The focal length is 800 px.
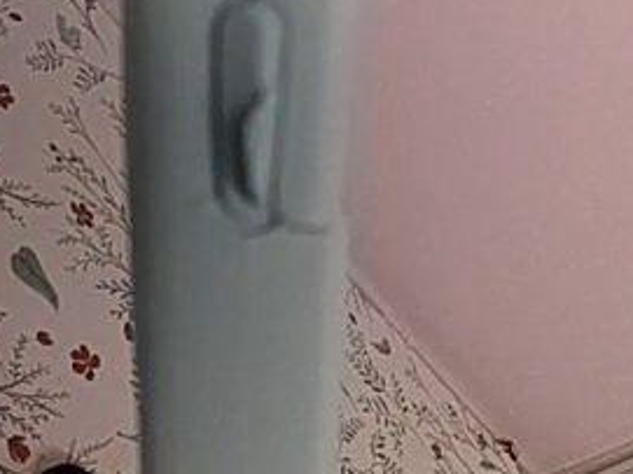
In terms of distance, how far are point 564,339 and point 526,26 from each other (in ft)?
0.93

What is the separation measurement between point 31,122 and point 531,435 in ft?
1.82

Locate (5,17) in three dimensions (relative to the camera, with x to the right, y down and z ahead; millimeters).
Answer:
(-170, -119, 403)

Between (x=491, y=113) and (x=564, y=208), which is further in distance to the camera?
(x=564, y=208)

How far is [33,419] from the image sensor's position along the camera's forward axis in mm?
307

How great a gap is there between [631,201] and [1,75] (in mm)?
446

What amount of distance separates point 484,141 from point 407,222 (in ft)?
0.29

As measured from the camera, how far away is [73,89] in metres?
0.43

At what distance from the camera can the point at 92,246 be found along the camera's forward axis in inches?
15.10

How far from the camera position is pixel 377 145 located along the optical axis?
562 mm

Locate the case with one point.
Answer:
(234, 162)

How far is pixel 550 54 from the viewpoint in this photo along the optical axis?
50.8 centimetres

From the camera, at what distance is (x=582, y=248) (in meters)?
0.60

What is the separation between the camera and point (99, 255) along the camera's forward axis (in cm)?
38.4

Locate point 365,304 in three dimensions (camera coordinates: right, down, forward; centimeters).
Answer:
(3.7, 5.1, 60.5)

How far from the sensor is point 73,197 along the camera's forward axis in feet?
1.27
